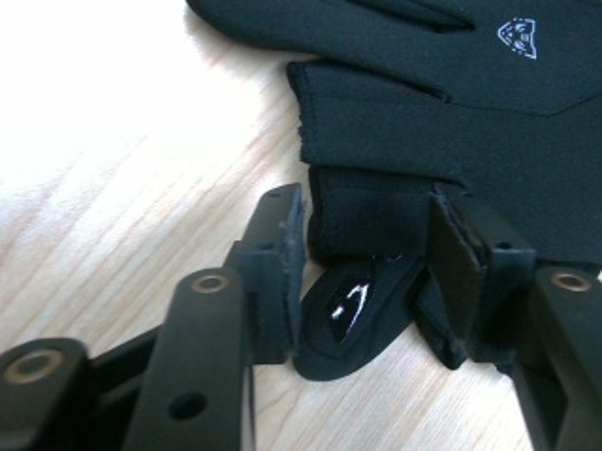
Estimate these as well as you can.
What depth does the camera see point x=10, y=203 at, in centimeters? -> Its depth is about 10.7 centimeters.
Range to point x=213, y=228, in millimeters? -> The depth is 119 millimeters.
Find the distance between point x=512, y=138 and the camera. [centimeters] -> It's about 11.2 centimeters away.
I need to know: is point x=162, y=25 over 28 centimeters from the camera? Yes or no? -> No.
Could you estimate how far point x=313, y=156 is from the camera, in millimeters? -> Estimated at 100 millimeters.
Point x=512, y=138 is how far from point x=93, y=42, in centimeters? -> Looks like 11.8 centimeters.
